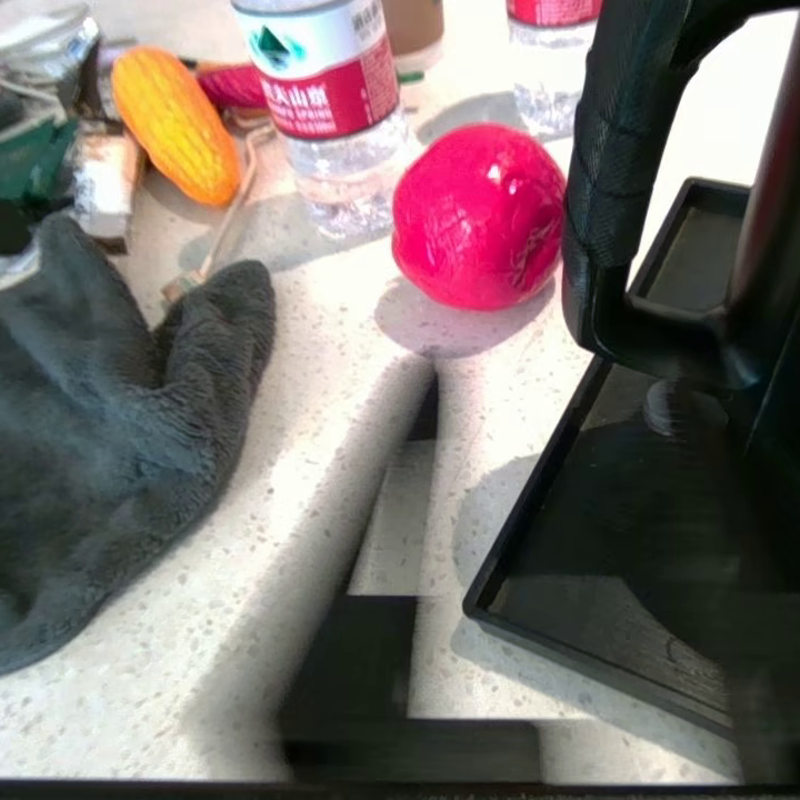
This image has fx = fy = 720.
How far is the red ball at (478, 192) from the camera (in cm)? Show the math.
True size ~ 8.0 cm
Edge pixels: (475, 311), (480, 122)
Size in pixels = sqrt((480 - 475)**2 + (311 - 122)**2) = 189 px
Distance = focal length * true size / size in pixels = 720 * 8.0 / 189 = 30.5 cm
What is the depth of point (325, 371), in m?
0.327
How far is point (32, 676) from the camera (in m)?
0.249
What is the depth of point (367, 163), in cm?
35.1
